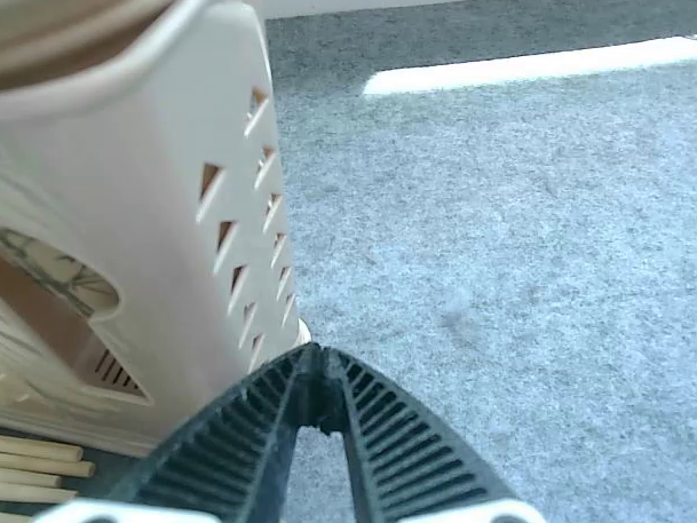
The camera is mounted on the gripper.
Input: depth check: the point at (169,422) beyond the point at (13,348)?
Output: yes
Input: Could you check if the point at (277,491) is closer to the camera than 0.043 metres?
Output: no
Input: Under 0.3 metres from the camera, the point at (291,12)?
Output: no
